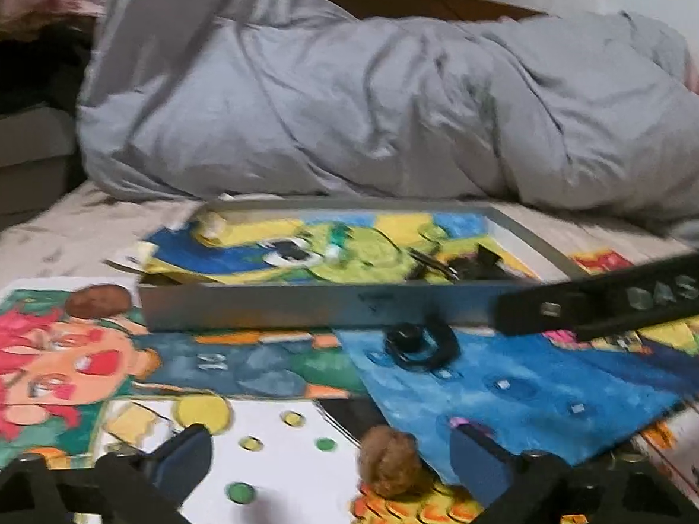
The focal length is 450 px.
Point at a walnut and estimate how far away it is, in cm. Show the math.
Position in the image: (391, 460)
Edge pixels: (359, 476), (417, 449)
Apparent span = √((417 - 359)² + (476 - 449)²) = 64 px
Actual span ≈ 2.6 cm
Distance from the camera = focal length × actual span / apparent span = 450 × 2.6 / 64 = 18.3 cm
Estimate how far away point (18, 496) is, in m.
0.072
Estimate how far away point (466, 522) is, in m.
0.166
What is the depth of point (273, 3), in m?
0.780
